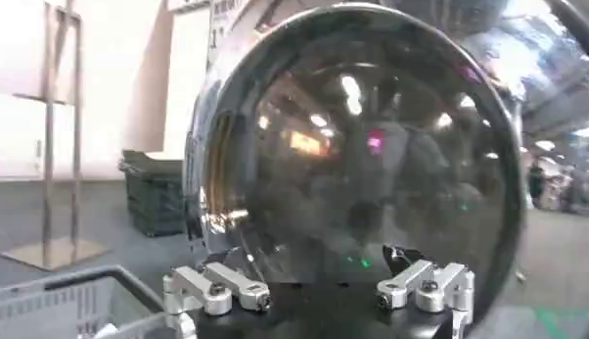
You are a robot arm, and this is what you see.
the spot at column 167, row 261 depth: 1.40 m.
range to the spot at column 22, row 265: 1.25 m.
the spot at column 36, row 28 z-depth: 1.26 m.
